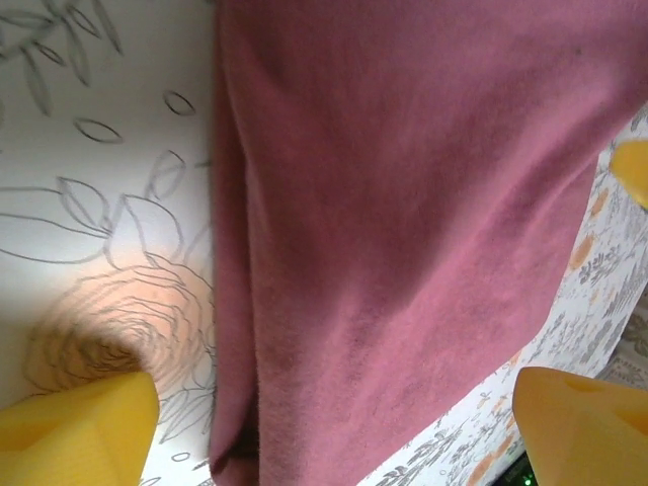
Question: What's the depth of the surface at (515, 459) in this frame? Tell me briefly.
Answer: Roughly 42.2 cm.

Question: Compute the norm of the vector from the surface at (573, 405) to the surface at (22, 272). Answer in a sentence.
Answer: They're about 10.5 cm apart.

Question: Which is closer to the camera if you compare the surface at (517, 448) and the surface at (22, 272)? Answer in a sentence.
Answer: The surface at (22, 272) is the nearer one.

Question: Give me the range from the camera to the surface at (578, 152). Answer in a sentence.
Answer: Its depth is about 14.7 cm.

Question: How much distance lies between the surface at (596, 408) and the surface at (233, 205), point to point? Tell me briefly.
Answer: ~8.2 cm

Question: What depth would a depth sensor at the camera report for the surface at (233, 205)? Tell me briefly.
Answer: Maybe 9.1 cm.

